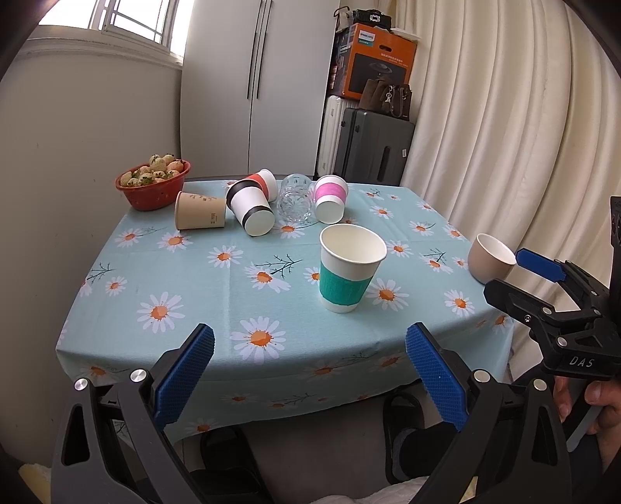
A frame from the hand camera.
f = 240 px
Operator: Which side of the black-banded white cup located at [247, 200], right or left in the camera view, faces away from the tan cup located at [490, 258]?
Robot: left
Operator: If this image were rotated 180 degrees, on which side of the black-banded white cup located at [247, 200] would the tan cup located at [490, 258] be, right or left?
Robot: left
